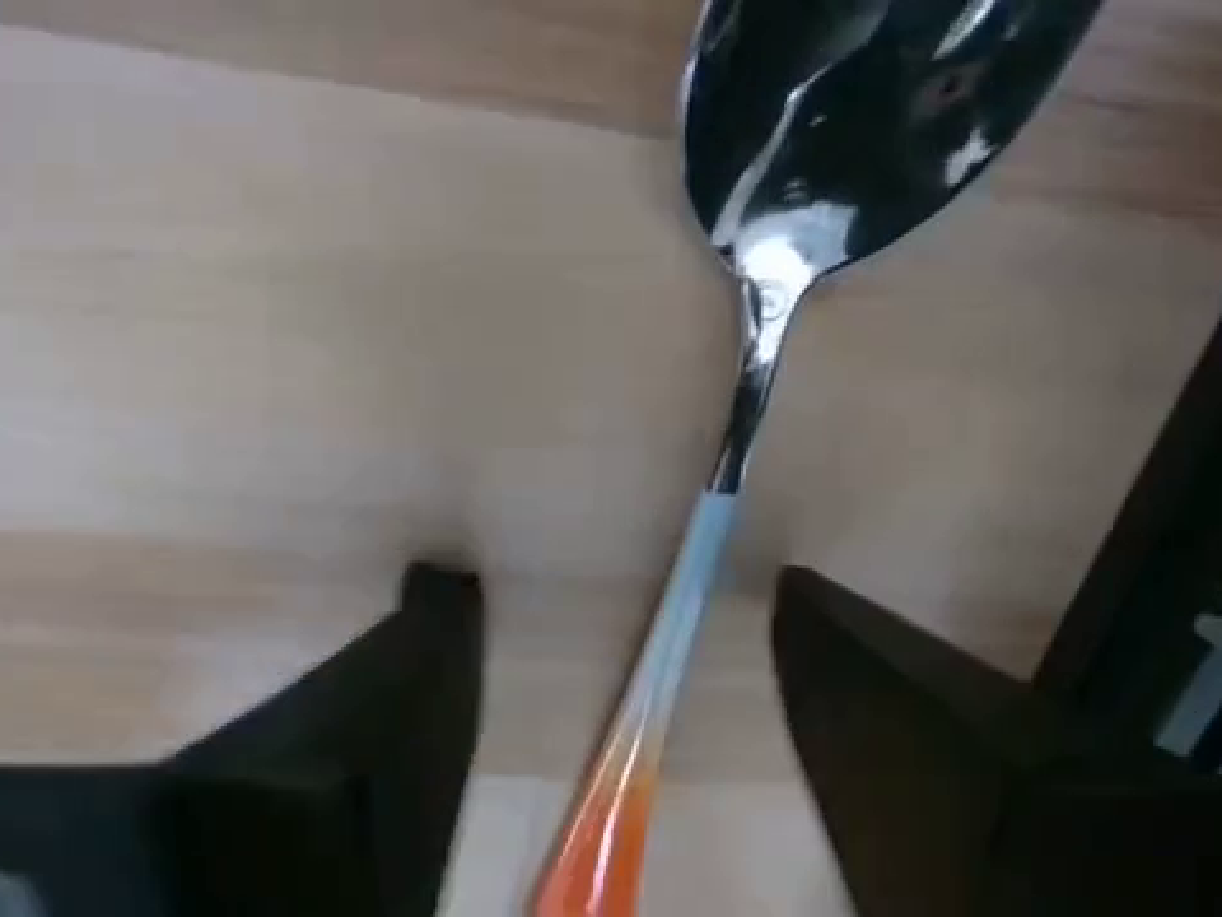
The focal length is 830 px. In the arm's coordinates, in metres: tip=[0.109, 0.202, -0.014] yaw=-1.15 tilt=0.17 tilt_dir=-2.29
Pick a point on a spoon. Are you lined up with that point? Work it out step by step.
Spoon: pixel (856, 100)
Going straight down, the gripper lands at: (626, 588)
Gap right in the image ≈ 0.018 m
Gap up in the image ≈ 0.061 m
Image right, in the arm's axes = (cos(yaw), sin(yaw)) = (cos(-1.15), sin(-1.15)) = (0.408, -0.913)
Image up, in the arm's axes = (-sin(yaw), cos(yaw)) = (0.913, 0.408)
Move = gap right * image right + gap up * image up = 0.018 * (0.408, -0.913) + 0.061 * (0.913, 0.408) = (0.063, 0.008) m
New position = tip + move = (0.109, 0.202) + (0.063, 0.008) = (0.172, 0.210) m
Length of the move = sqrt(0.063^2 + 0.008^2) = 0.064 m
Lined up (within 0.02 m)? 0.064 >= 0.02, so no
